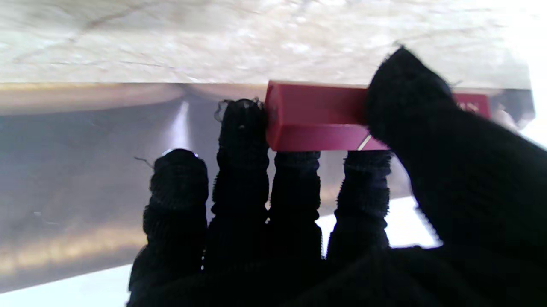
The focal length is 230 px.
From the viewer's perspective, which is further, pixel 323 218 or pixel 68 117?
pixel 323 218

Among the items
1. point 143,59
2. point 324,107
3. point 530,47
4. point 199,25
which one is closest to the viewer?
point 324,107

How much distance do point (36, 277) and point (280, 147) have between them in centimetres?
32.6

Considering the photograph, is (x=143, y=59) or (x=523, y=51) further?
(x=523, y=51)

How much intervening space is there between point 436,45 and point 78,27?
14.34 inches

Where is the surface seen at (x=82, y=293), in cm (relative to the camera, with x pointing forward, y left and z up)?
(25.6, 21.3, -15.7)

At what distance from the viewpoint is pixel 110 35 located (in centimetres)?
19.3

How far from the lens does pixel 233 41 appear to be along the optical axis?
0.228 m

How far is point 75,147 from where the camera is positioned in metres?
0.282

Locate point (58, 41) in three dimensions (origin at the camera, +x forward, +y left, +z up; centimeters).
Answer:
(19.2, 18.0, 9.3)

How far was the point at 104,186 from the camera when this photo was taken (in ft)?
0.928

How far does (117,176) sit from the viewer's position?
0.951 ft

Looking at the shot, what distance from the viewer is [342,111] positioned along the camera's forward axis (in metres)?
0.092

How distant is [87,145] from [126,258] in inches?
5.74

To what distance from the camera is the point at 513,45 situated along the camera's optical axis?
1.001ft

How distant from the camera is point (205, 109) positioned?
345 mm

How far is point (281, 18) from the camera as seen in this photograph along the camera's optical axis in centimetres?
19.6

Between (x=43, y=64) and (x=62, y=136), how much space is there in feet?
0.295

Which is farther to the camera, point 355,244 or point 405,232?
point 405,232

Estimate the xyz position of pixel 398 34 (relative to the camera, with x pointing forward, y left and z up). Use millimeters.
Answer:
(244, -131, 124)

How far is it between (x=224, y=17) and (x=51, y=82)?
235 millimetres

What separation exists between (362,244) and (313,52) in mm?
223

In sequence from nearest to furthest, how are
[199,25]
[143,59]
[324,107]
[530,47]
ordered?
[324,107] < [199,25] < [143,59] < [530,47]
